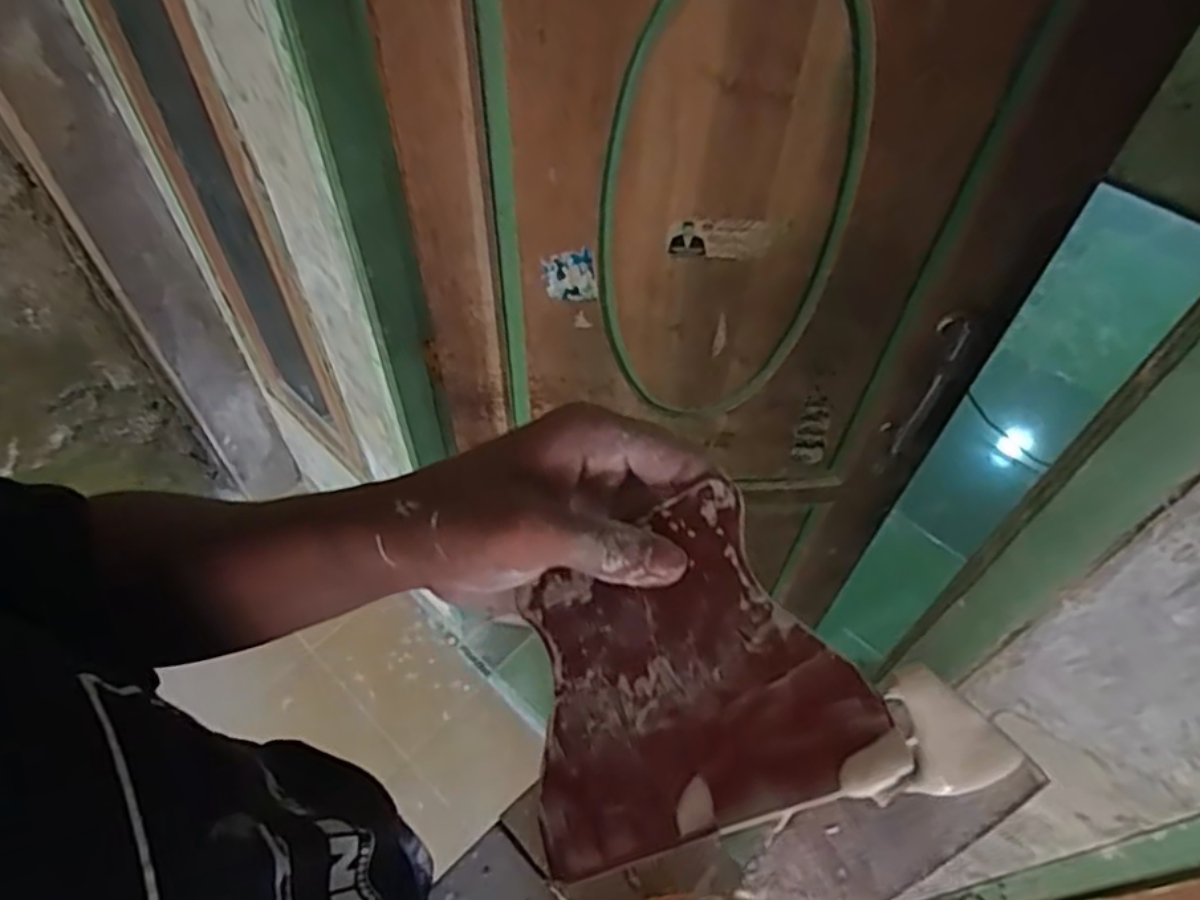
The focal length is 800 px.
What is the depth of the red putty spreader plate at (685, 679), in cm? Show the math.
Edges: (629, 482), (626, 866)
Actual size ≈ 12.6 cm
Size in the image = √((629 - 626)² + (866 - 482)²) = 384 px
Depth = focal length · actual size / size in the image = 800 · 12.6 / 384 = 26.2 cm
